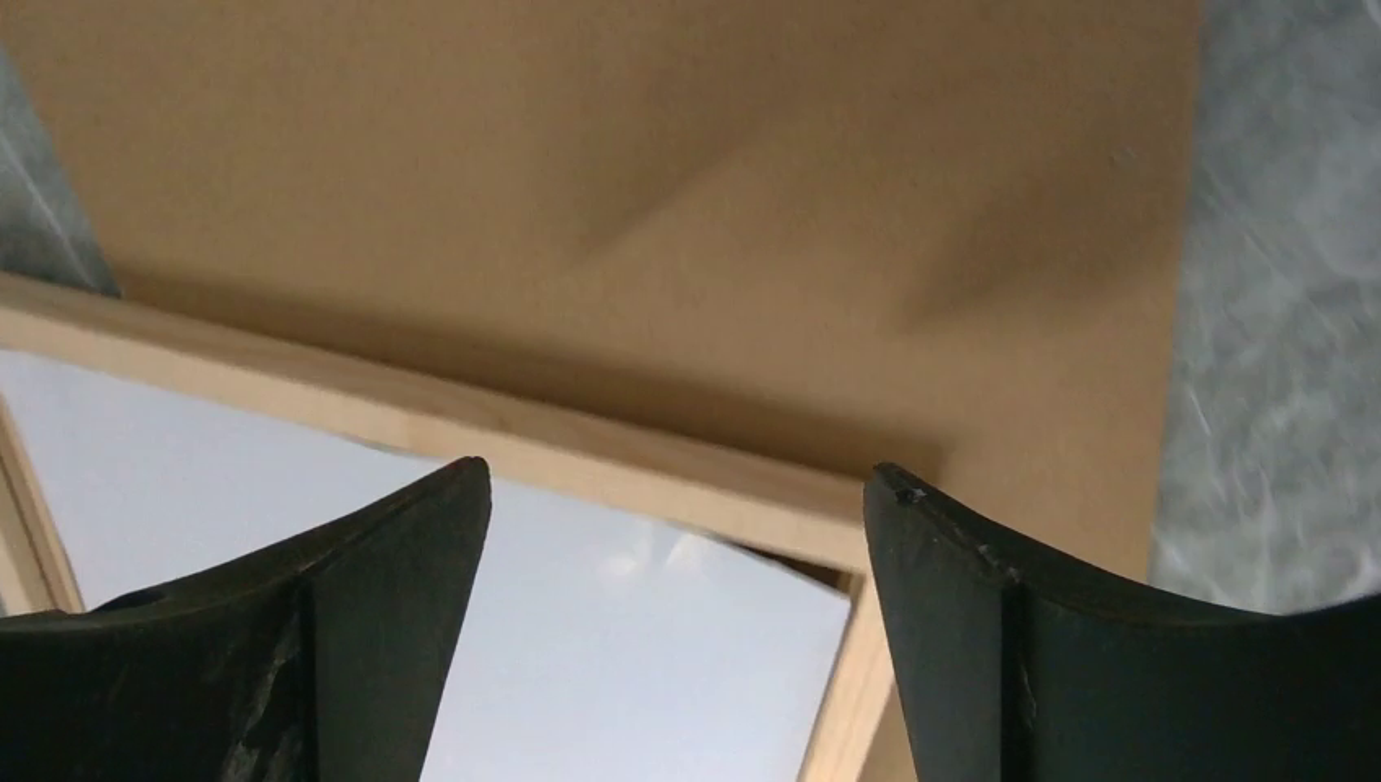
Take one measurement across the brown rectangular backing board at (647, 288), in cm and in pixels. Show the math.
Physical size ≈ 30.9 cm
Edges: (126, 288), (1173, 288)
Apparent size = 1173 - 126 = 1047 px
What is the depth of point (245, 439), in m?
0.25
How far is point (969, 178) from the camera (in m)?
0.16
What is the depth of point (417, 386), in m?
0.20
